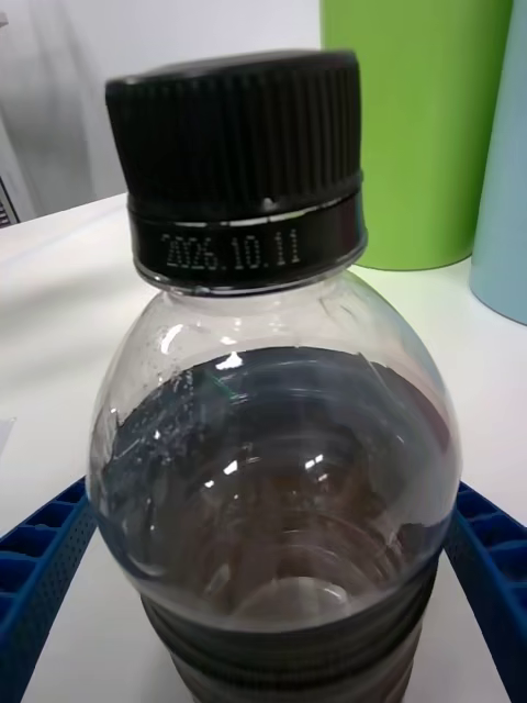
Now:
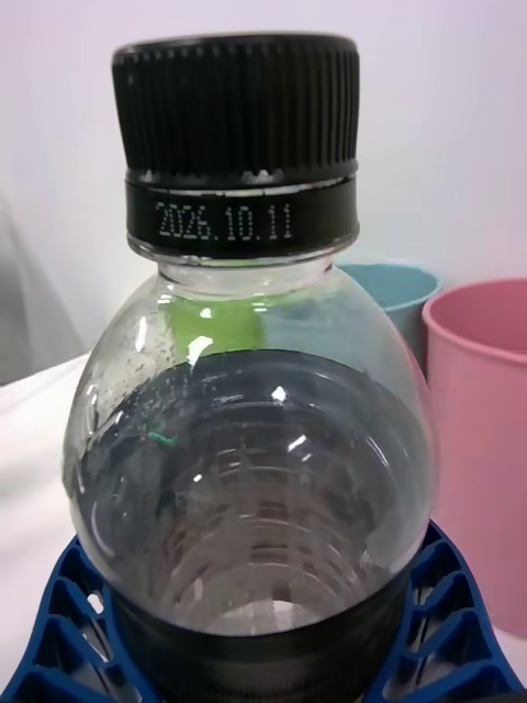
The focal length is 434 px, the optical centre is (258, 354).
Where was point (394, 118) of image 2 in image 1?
out of view
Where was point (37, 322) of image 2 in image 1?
[101, 164]
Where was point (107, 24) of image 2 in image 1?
out of view
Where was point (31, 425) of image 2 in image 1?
[115, 236]
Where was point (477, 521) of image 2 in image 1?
out of view
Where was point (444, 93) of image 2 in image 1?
out of view
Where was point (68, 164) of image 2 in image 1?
out of view
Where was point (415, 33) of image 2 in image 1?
out of view
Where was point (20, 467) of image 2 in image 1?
[110, 270]
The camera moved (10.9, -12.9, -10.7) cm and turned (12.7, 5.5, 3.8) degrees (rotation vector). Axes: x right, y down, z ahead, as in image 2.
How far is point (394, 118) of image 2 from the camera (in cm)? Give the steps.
In image 1: out of view, so can't triangulate
Depth by eye ≈ 38.4 cm
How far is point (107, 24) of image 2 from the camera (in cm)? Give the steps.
In image 1: out of view, so can't triangulate
Depth by eye ≈ 61.2 cm
